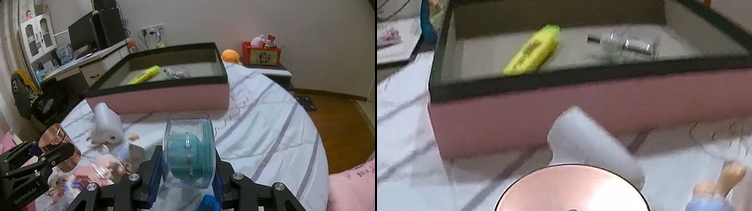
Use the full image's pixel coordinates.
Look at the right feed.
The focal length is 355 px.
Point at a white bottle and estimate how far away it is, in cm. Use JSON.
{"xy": [596, 147], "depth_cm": 17.8}
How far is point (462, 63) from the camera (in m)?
0.35
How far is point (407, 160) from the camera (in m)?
0.23
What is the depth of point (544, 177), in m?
0.11
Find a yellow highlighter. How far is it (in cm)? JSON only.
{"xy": [533, 50], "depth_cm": 34.1}
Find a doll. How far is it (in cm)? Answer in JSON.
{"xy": [714, 210], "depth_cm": 17.3}
